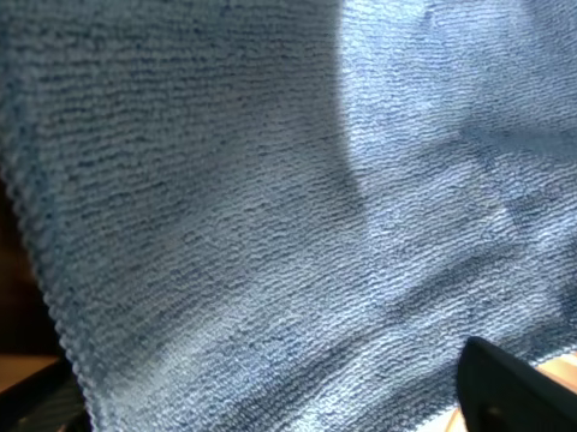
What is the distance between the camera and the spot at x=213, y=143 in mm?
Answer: 90
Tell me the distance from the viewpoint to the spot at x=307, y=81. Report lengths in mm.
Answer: 104
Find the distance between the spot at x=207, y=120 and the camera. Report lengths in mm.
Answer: 87
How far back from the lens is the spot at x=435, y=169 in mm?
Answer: 129
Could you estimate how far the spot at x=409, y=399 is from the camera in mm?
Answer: 113
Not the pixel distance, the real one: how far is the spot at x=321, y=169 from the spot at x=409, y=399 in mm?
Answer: 72
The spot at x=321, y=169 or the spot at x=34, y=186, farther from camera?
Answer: spot at x=321, y=169
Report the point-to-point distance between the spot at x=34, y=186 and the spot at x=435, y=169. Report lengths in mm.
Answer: 112
